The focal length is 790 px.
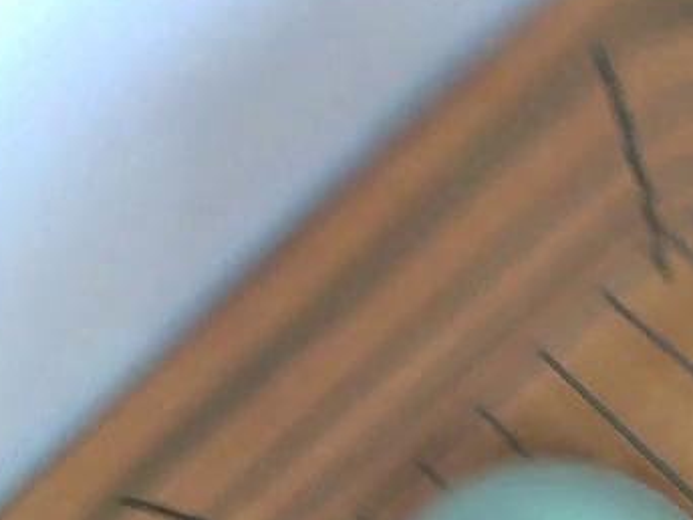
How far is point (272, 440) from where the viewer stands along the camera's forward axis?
351 mm

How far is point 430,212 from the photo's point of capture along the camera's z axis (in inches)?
14.46

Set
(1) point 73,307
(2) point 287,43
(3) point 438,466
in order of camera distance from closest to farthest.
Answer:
(3) point 438,466 < (2) point 287,43 < (1) point 73,307

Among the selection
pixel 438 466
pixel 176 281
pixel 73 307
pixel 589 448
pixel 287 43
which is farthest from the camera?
pixel 176 281

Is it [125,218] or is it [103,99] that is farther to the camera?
[125,218]

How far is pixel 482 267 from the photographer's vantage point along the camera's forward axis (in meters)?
0.344

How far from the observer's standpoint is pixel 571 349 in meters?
0.311

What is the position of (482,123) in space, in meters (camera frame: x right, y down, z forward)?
(0.062, -0.062, 0.376)

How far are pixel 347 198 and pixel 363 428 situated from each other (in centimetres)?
11.7

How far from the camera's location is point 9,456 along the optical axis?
398 millimetres

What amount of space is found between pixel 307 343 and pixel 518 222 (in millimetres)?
108

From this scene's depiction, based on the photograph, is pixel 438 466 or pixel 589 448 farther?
pixel 438 466

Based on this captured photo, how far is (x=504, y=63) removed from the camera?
38.7 centimetres

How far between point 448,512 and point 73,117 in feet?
0.659

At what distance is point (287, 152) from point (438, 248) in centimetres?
8.4

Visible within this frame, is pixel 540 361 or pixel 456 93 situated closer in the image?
pixel 540 361

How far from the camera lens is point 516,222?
1.135 feet

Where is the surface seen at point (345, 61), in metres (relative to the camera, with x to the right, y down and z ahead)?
(-0.001, -0.088, 0.360)

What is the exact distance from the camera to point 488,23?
392mm

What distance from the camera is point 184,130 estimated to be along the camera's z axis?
13.16 inches

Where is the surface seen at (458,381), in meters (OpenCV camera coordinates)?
(0.046, 0.050, 0.325)

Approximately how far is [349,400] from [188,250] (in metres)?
0.107

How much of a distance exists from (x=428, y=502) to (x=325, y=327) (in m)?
0.096
